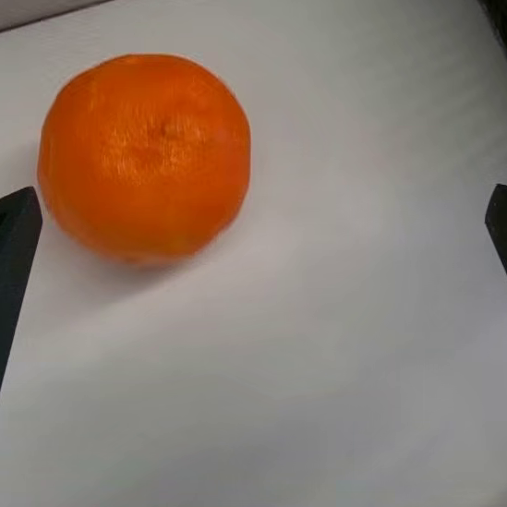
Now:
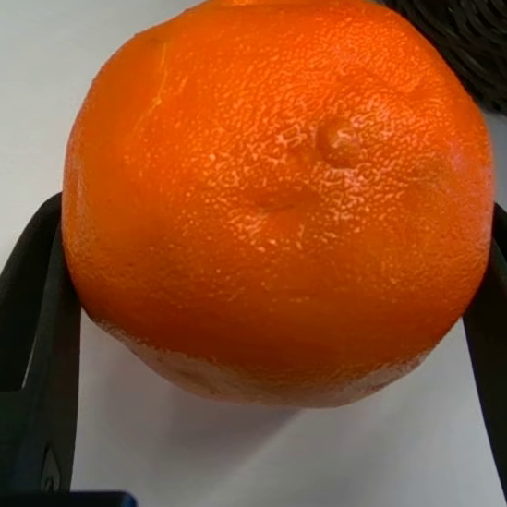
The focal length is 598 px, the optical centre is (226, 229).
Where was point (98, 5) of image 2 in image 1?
[351, 40]
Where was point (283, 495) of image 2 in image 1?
[421, 328]
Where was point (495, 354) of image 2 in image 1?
on the gripper
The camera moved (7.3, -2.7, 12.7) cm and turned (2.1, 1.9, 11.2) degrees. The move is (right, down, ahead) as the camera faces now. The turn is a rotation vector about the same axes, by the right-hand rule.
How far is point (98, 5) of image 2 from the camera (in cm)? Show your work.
Same point in image 1: (351, 40)
Lens distortion: small
Corrected for the turn = (351, 40) rotated by (-2.1, -1.9, -11.2) degrees = (293, 46)
Disparity in x = 293 - 98 = 195 px
Pixels from centre = 293 - 226 = 67 px
Depth = (focal length × move right - pixels from centre × move ahead) / disparity = (598 × 7.3 - 67 × 12.7) / 195 = (4365.4 - 850.9) / 195 = 3514.5 / 195 = 18.0 cm
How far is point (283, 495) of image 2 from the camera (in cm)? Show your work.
Same point in image 1: (421, 328)
Lens distortion: small
Corrected for the turn = (421, 328) rotated by (-2.1, -1.9, -11.2) degrees = (418, 312)
Disparity in y = 312 - 495 = -183 px
Pixels from centre = 312 - 229 = 83 px
Depth = (focal length × move down - pixels from centre × move ahead) / disparity = (598 × (-2.7) - 83 × 12.7) / (-183) = (-1614.6 - 1054.1) / (-183) = -2668.7 / (-183) = 14.6 cm
